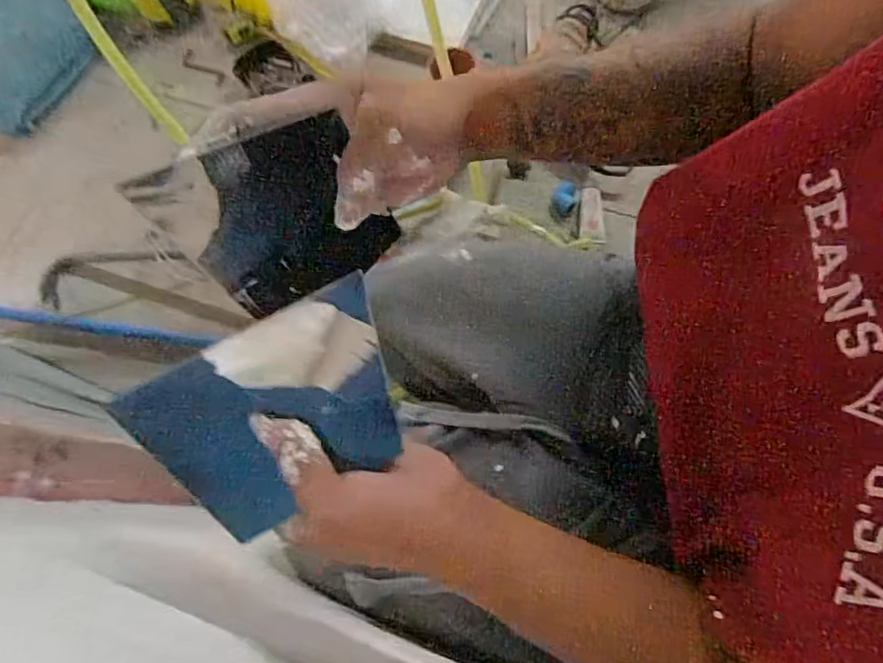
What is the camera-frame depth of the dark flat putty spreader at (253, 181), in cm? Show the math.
Edges: (122, 194), (359, 85)
Actual span across the view ≈ 13.3 cm
Apparent span = sqrt((359 - 122)^2 + (194 - 85)^2) = 261 px
Focal length ≈ 560 px
Depth = focal length * actual span / apparent span = 560 * 13.3 / 261 = 28.5 cm
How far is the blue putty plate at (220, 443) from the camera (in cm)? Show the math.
Edges: (109, 414), (364, 277)
Actual span across the view ≈ 14.8 cm
Apparent span = sqrt((364 - 109)^2 + (414 - 277)^2) = 289 px
Depth = focal length * actual span / apparent span = 560 * 14.8 / 289 = 28.7 cm
